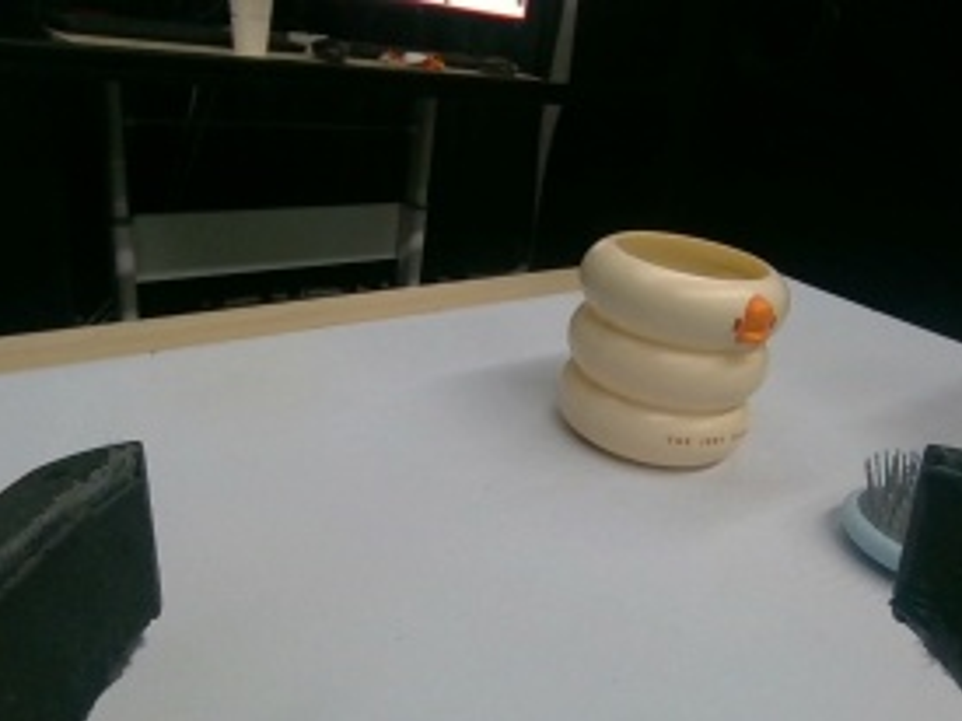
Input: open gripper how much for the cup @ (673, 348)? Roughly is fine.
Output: 0.10 m
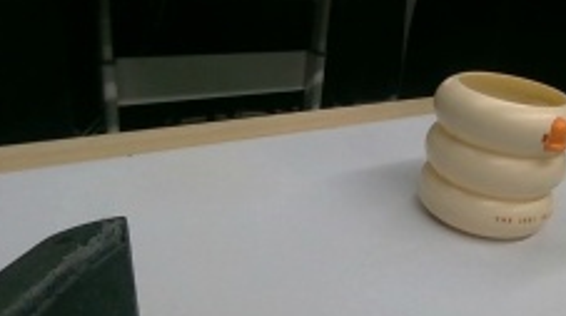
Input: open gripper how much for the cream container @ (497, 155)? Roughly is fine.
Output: 0.10 m
